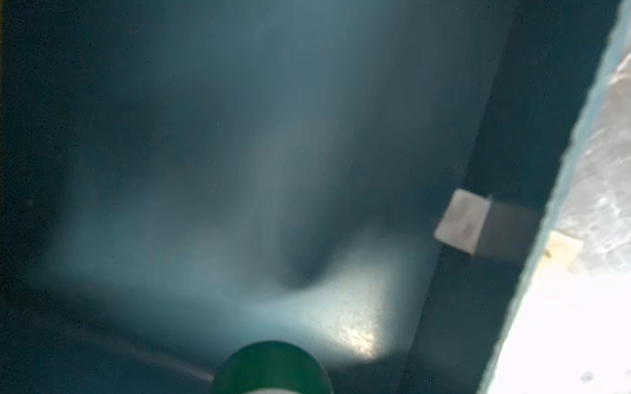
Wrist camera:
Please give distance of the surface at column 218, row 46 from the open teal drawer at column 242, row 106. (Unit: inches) 0.8 inches
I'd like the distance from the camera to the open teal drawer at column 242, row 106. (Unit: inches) 5.9 inches
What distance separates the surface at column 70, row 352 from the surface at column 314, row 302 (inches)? 3.9 inches
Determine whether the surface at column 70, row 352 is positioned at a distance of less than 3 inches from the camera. no
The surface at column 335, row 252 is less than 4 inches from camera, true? no
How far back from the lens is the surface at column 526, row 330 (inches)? 5.9 inches
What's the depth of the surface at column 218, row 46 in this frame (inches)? 5.8 inches
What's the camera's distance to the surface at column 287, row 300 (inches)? 6.2 inches
